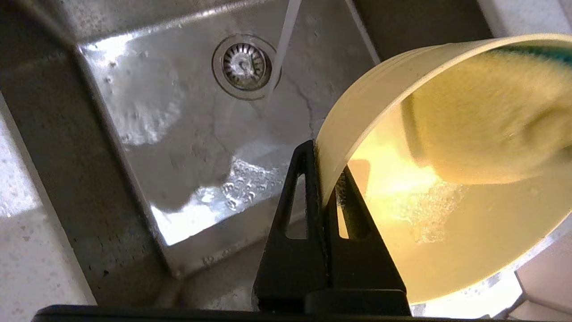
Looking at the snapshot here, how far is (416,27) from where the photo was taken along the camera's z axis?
16.96 inches

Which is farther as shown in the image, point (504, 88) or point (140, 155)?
point (140, 155)

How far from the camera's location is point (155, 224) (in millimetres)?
429

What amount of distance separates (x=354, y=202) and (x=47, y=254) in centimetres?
23.0

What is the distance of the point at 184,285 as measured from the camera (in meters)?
0.390

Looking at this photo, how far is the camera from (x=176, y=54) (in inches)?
18.20

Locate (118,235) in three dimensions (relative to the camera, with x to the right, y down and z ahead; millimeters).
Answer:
(-189, 78, 321)

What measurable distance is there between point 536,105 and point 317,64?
42.6cm

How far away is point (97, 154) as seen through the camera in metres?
0.355

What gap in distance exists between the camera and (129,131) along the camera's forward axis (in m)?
0.434

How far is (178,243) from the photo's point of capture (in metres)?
0.431

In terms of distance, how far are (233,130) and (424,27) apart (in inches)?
12.83

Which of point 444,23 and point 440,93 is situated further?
point 444,23

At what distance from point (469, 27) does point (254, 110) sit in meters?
0.320

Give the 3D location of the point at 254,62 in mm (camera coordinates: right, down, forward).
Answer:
(-57, -175, 494)

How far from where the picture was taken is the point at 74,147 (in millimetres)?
304

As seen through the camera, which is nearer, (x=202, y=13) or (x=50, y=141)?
(x=50, y=141)

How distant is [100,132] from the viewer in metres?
0.396

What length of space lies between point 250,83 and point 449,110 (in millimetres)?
391

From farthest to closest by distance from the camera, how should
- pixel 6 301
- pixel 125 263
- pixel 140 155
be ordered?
pixel 140 155, pixel 125 263, pixel 6 301

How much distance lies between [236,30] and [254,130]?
17.6 cm

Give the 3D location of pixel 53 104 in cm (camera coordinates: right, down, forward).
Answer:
(-24.3, -6.2, 29.7)

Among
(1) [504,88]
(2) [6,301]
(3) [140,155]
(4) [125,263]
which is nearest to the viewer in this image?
(1) [504,88]
